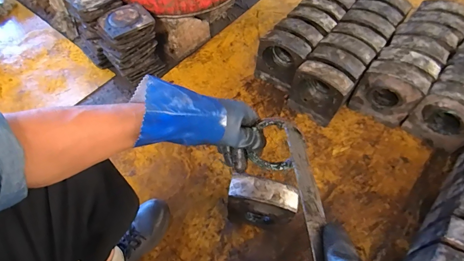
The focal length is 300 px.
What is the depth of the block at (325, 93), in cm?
99.1
